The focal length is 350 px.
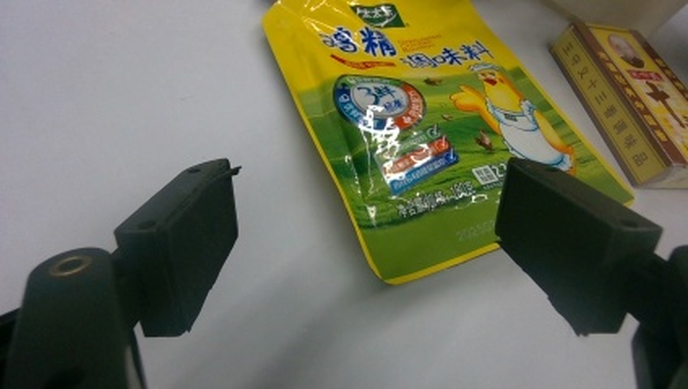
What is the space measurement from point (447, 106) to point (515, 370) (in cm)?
11.2

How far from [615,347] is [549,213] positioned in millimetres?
106

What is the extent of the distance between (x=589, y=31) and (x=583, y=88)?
0.042 m

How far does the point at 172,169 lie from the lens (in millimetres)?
140

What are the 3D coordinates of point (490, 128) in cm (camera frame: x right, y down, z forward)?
(6.8, -3.0, 16.0)

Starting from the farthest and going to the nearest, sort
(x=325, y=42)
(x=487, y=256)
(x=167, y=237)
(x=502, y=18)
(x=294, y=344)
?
(x=502, y=18), (x=325, y=42), (x=487, y=256), (x=294, y=344), (x=167, y=237)

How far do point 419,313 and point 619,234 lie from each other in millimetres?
79

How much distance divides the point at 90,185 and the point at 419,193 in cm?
12.3

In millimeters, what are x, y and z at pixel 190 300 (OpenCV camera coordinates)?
(-33, 23, 75)

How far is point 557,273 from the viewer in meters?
0.081

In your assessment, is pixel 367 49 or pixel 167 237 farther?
pixel 367 49

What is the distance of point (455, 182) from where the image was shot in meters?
0.139

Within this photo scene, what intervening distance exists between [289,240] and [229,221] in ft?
0.142

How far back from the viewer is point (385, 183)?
13.6cm

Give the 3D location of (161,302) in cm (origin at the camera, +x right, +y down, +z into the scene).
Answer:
(-3.6, 2.2, 7.0)

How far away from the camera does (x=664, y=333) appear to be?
0.194ft

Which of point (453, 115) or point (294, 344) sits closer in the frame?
point (294, 344)

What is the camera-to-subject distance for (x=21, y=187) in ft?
0.405

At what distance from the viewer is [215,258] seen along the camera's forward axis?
8.7cm

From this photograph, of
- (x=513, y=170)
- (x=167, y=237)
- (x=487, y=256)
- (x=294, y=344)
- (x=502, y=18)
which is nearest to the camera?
(x=167, y=237)

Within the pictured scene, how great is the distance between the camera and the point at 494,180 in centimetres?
14.2

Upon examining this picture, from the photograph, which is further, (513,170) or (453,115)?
(453,115)

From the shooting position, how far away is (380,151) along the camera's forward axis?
0.143 meters
